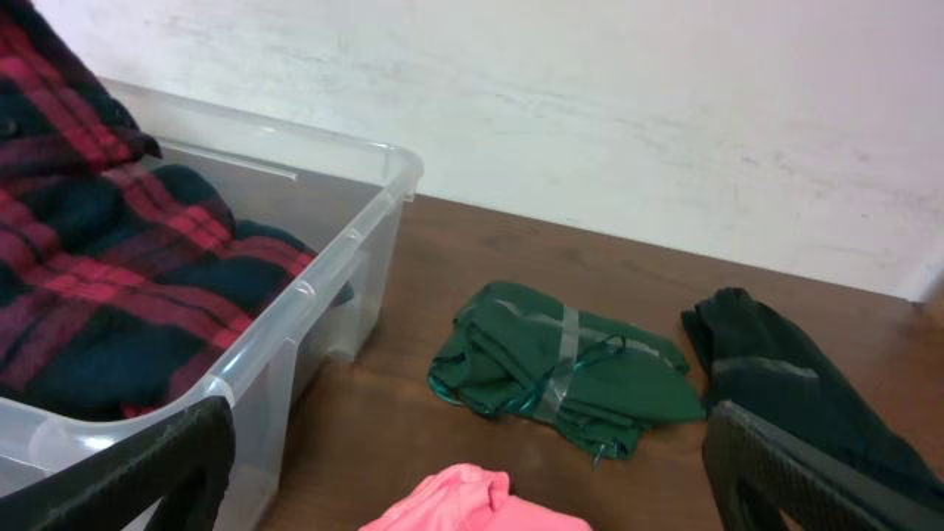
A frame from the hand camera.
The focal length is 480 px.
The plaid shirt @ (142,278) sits 23.6 cm from the camera.
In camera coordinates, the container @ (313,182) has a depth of 35.9 cm.
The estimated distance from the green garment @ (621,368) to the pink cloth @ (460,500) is 14.5 cm.
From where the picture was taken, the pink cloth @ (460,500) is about 23.2 cm away.
